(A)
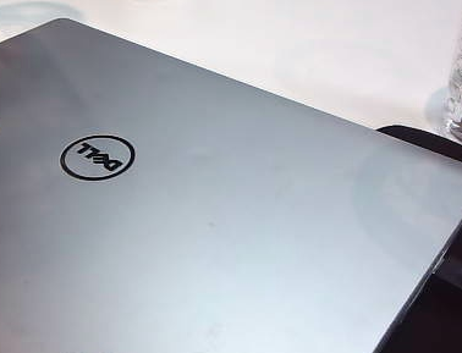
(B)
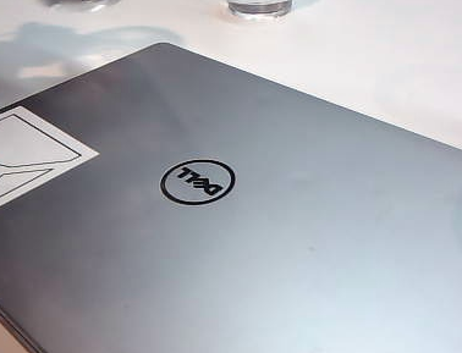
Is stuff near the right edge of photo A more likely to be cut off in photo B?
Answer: yes
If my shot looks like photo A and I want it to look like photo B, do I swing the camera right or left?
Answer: left
